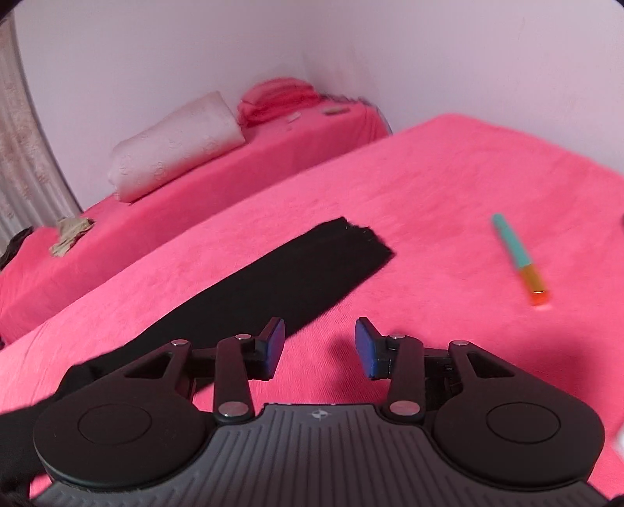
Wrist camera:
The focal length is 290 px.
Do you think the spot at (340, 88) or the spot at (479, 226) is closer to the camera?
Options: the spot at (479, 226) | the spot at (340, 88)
the spot at (479, 226)
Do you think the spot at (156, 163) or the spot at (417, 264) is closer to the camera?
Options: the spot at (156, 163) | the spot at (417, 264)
the spot at (417, 264)
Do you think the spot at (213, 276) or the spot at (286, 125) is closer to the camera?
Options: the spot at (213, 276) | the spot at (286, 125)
the spot at (213, 276)
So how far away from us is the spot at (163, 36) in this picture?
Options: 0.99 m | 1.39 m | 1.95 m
0.99 m
